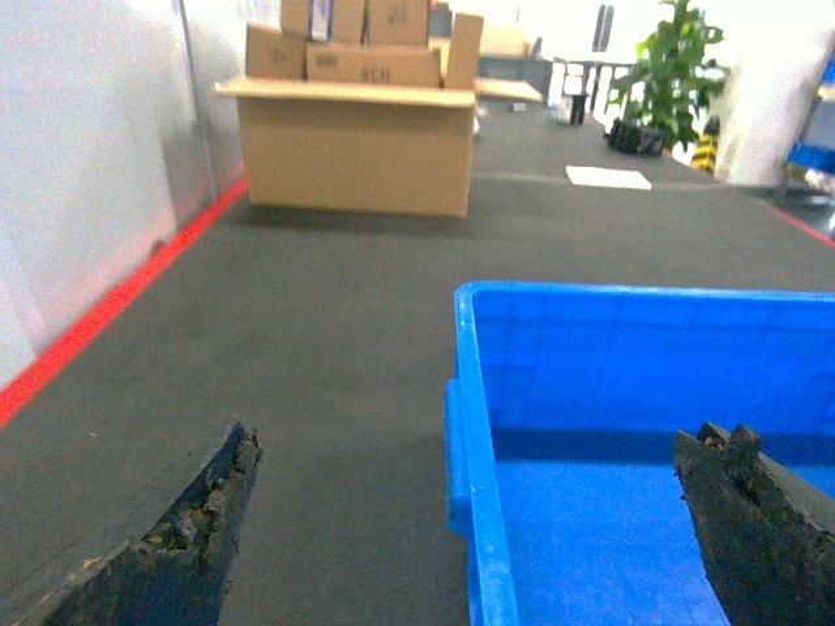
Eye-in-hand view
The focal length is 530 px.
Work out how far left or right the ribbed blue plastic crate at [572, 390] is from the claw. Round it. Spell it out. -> right by thirteen centimetres
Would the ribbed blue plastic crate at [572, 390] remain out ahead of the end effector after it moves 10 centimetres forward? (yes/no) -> yes
